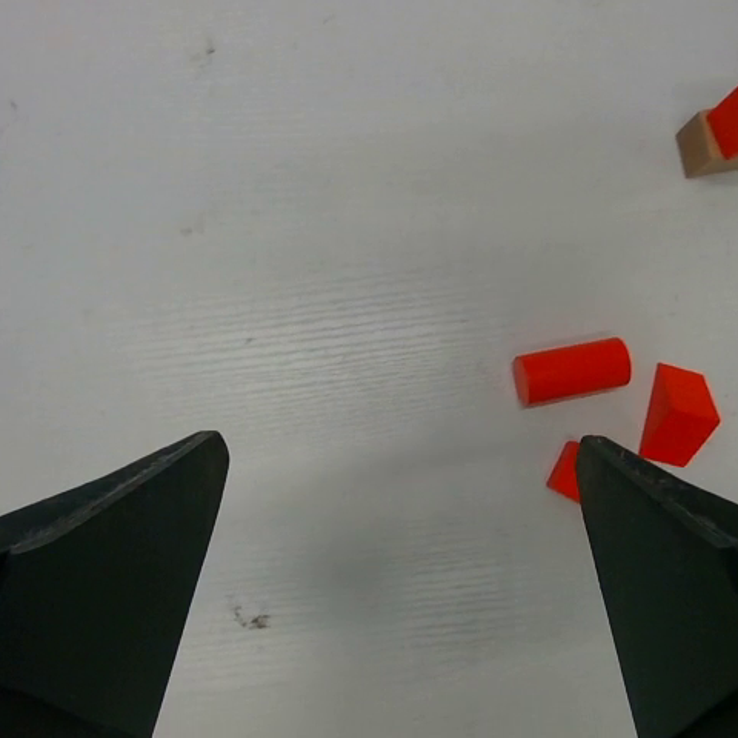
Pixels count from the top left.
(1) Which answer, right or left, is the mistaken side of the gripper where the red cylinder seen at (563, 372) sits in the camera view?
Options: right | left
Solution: left
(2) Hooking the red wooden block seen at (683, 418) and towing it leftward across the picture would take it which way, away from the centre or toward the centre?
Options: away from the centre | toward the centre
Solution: toward the centre
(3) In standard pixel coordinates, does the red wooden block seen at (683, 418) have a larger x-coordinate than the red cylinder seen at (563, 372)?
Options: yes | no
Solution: yes
